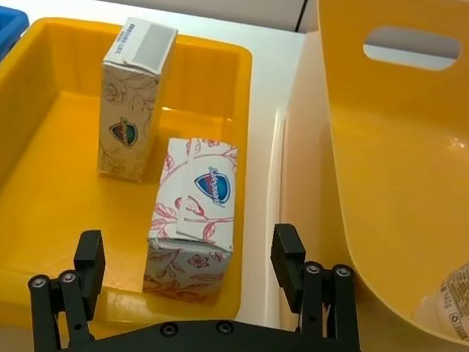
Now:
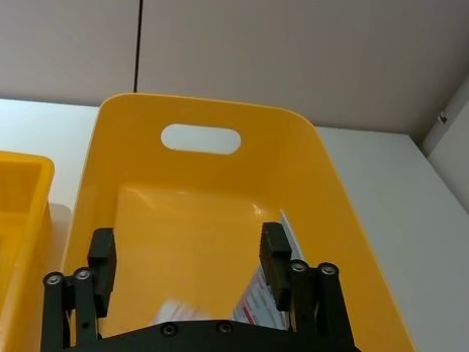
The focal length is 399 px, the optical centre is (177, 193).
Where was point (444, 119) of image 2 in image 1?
out of view
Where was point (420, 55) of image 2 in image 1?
out of view
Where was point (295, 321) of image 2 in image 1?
on the gripper
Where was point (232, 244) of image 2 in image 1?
[427, 176]
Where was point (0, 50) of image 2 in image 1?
out of view
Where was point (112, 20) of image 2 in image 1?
out of view
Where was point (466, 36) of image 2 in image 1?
out of view
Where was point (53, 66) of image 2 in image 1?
out of view
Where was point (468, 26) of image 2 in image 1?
out of view
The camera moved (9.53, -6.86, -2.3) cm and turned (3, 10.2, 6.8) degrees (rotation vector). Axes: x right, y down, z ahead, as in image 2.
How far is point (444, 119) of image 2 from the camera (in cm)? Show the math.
Match in image 1: out of view, so can't triangulate
Estimated depth ≈ 53.9 cm
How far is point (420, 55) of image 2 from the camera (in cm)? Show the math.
Match in image 1: out of view, so can't triangulate
Estimated depth ≈ 47.7 cm
